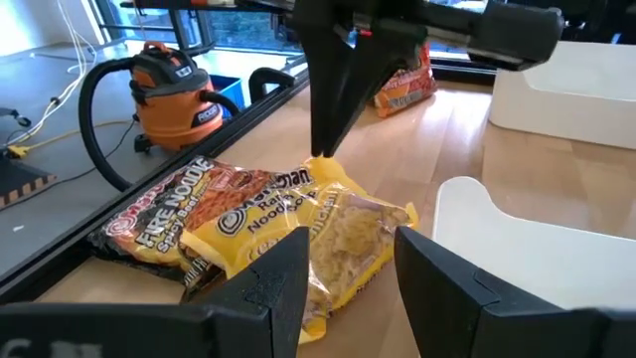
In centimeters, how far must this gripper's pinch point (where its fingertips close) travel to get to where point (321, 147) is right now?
9.9

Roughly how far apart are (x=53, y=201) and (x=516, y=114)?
213.8 centimetres

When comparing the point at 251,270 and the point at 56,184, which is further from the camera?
the point at 56,184

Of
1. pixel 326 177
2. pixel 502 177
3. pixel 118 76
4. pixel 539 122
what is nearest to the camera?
pixel 326 177

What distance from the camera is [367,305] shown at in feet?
0.720

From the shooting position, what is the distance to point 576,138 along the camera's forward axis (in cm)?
38.0

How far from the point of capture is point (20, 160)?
2.053 meters

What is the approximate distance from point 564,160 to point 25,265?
0.507m

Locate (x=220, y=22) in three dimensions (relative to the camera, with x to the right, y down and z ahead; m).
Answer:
(-1.048, -1.662, 3.324)

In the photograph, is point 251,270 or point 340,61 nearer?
point 251,270

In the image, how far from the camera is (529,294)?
6.3 centimetres

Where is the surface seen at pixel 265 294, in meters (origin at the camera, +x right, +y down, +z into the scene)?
(-0.011, 0.022, 0.062)

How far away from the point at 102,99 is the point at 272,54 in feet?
5.325

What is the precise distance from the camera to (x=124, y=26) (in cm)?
365.4

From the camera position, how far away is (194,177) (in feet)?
0.950

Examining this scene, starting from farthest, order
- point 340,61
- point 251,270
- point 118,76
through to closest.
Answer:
point 118,76 → point 340,61 → point 251,270

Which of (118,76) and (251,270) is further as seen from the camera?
(118,76)

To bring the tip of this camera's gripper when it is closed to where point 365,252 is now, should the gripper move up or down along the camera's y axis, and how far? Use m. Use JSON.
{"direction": "down", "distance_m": 0.026}

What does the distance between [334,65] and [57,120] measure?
316.0 centimetres

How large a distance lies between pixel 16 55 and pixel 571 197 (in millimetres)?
5568

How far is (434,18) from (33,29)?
17.830 ft

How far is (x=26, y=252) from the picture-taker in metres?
1.412

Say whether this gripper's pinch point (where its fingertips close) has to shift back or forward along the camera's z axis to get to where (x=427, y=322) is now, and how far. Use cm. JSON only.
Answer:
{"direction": "back", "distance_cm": 3.0}

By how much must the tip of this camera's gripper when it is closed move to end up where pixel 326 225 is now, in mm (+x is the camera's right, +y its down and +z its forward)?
(-6, 11, 113)

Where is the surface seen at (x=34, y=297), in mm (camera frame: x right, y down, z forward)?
(-208, 84, 231)

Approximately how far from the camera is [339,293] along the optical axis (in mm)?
192

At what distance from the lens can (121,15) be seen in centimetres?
362.2
